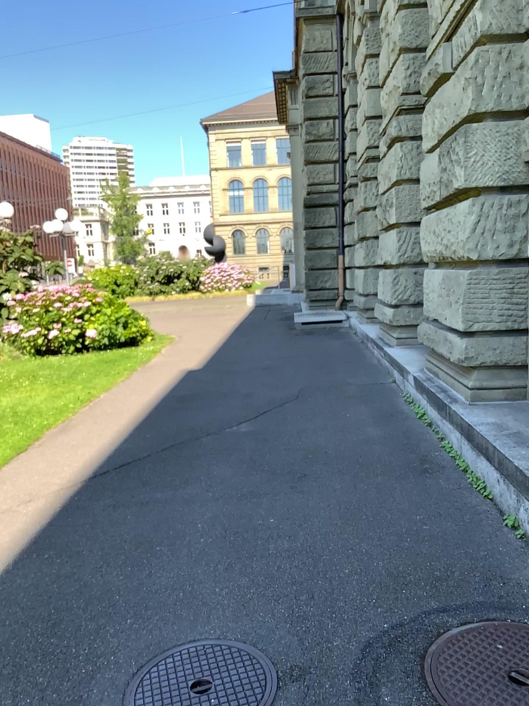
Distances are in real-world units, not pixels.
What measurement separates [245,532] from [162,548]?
466 mm

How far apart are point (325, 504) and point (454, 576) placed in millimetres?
1033

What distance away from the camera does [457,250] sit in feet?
15.1

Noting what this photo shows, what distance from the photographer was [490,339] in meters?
4.31

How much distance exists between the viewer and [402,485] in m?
3.84

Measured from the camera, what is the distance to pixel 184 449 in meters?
4.83

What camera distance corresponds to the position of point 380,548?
303 cm

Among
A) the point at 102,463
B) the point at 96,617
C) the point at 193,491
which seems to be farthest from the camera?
the point at 102,463

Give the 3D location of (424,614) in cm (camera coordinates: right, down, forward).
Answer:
(67, 111, 244)

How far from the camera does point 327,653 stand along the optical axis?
2.25 m

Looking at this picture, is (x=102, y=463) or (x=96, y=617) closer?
(x=96, y=617)

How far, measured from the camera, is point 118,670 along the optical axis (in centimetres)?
226

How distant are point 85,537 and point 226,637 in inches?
50.2

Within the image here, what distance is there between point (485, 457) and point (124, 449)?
2.84m

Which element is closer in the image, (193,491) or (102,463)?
(193,491)

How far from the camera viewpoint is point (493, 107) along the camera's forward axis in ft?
13.7

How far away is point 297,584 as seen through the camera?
108 inches

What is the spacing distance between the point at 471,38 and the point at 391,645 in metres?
4.16

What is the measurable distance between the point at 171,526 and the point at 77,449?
1.82 meters

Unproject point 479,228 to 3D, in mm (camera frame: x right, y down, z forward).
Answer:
(1579, -850, 4320)

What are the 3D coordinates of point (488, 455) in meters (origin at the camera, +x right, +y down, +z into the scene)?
(1.39, 0.68, 3.67)

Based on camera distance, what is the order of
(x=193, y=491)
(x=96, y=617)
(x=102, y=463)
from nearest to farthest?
1. (x=96, y=617)
2. (x=193, y=491)
3. (x=102, y=463)
